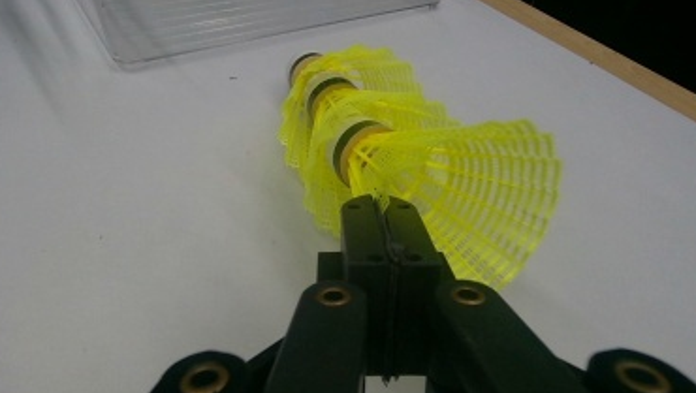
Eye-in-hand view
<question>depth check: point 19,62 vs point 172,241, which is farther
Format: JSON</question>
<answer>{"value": "point 19,62"}</answer>
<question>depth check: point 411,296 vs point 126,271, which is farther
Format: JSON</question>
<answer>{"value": "point 126,271"}</answer>
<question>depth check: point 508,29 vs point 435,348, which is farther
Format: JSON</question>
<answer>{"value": "point 508,29"}</answer>
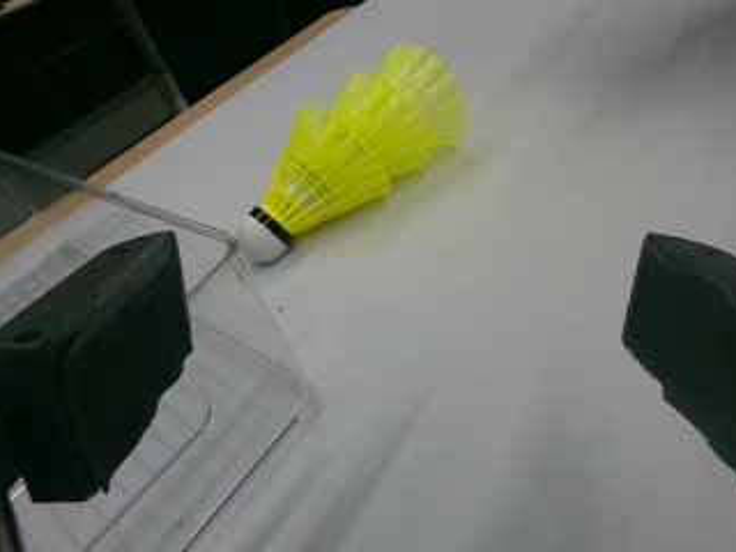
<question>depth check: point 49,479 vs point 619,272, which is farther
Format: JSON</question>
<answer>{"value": "point 619,272"}</answer>
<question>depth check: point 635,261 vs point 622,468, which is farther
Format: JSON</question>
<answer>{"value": "point 635,261"}</answer>
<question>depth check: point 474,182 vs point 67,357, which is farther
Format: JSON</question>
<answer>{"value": "point 474,182"}</answer>
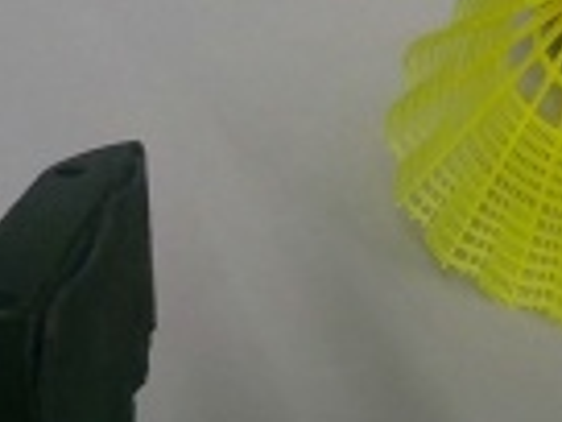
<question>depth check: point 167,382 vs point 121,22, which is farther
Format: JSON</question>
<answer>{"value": "point 121,22"}</answer>
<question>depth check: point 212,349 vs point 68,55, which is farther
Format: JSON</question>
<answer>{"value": "point 68,55"}</answer>
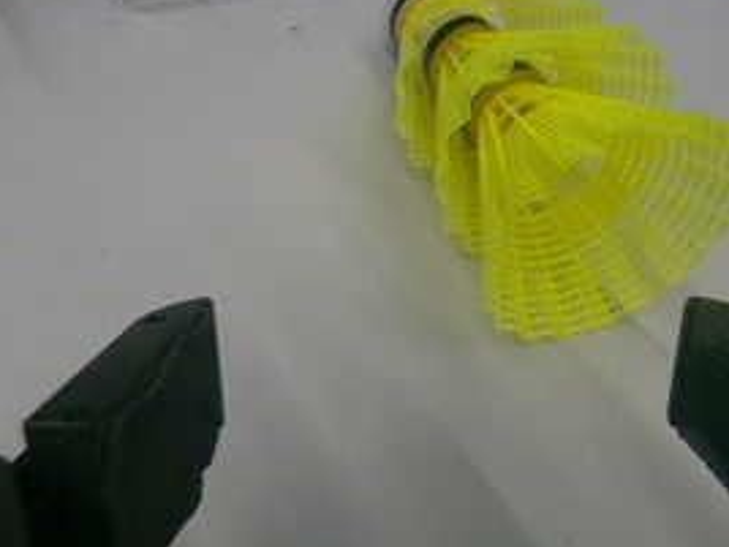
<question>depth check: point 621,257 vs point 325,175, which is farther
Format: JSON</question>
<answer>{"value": "point 325,175"}</answer>
